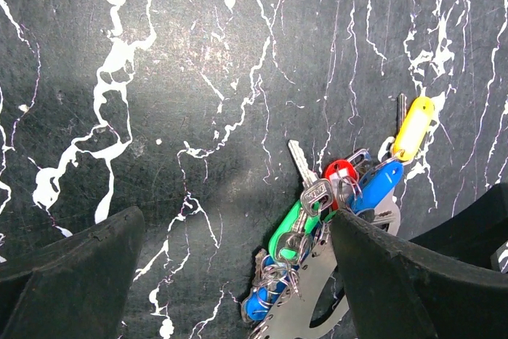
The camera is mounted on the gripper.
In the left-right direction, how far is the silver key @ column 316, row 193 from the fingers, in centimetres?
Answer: right 5.1
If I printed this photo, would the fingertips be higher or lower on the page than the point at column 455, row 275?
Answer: higher
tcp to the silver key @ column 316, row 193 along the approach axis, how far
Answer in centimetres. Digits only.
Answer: 4.2
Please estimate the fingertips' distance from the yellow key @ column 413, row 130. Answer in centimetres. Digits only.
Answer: 15.8
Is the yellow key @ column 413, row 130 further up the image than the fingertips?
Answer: yes
